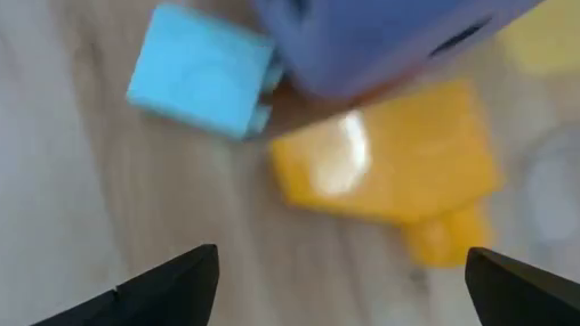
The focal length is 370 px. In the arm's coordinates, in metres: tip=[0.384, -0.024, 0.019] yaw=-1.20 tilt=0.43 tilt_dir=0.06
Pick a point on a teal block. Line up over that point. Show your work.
Teal block: at (199, 78)
Spot straight below the gripper: (328, 252)
Error right in the image: about -0.044 m
Error up in the image: about 0.057 m
Image right, in the arm's axes = (cos(yaw), sin(yaw)) = (cos(-1.20), sin(-1.20)) = (0.362, -0.932)
Image up, in the arm's axes = (-sin(yaw), cos(yaw)) = (0.932, 0.362)
Move = error right * image right + error up * image up = -0.044 * (0.362, -0.932) + 0.057 * (0.932, 0.362) = (0.037, 0.062) m
New position = tip + move = (0.384, -0.024) + (0.037, 0.062) = (0.421, 0.038) m
Length of the move = sqrt(0.037^2 + 0.062^2) = 0.072 m
Lined up to begin with (within 0.02 m)? 0.072 >= 0.02, so no
